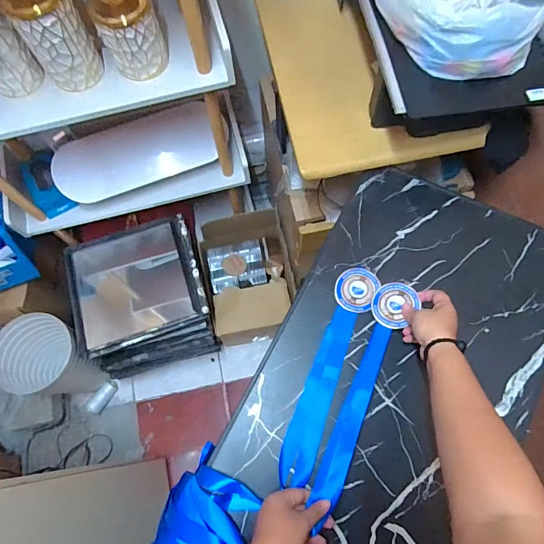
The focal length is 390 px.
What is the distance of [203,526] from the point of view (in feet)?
1.69

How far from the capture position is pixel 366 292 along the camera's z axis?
2.075 feet

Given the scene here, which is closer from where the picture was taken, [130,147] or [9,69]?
[9,69]

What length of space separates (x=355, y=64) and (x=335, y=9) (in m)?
0.15

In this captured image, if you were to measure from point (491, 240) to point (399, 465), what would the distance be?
1.316 feet

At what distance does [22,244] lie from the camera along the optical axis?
3.542 feet

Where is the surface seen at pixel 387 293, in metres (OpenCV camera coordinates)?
(0.186, 0.038, 0.617)

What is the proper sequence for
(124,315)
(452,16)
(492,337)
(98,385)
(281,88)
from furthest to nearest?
(124,315) → (98,385) → (281,88) → (492,337) → (452,16)

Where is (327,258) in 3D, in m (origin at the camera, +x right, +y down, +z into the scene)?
(0.095, -0.018, 0.660)

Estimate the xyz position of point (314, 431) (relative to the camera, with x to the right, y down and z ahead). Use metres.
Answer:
(0.064, 0.242, 0.563)

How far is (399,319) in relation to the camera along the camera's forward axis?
596 millimetres

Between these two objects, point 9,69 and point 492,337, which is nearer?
point 492,337

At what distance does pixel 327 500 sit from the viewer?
478mm

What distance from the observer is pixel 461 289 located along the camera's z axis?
24.63 inches

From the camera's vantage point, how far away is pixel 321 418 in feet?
1.86

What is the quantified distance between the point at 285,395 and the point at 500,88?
55.7cm

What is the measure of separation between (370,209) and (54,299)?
963 millimetres

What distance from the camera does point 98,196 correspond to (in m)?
1.09

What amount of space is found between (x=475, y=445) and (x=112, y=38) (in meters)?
0.83

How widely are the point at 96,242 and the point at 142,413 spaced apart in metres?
0.58

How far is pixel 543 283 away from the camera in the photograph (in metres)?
0.62

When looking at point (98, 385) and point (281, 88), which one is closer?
point (281, 88)

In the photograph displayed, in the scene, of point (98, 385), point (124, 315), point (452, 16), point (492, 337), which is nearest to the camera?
point (452, 16)
